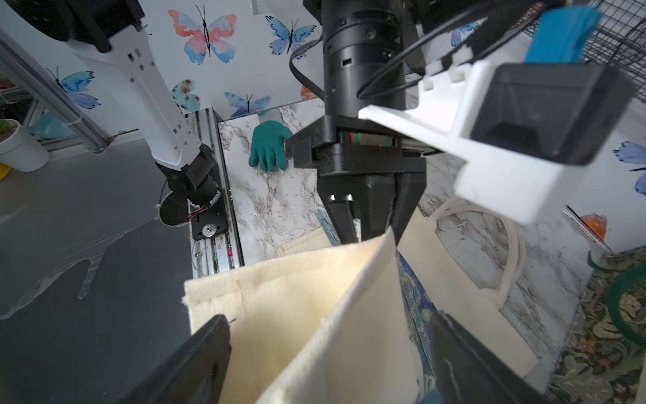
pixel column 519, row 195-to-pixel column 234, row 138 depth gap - 55.9 cm
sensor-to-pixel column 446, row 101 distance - 9.9 cm
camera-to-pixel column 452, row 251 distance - 47.4 cm
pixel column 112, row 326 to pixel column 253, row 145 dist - 43.9 cm
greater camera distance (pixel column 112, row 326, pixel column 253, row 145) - Pixel column 253, row 145
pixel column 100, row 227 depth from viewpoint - 49.4 cm
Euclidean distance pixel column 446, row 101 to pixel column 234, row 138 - 63.0 cm
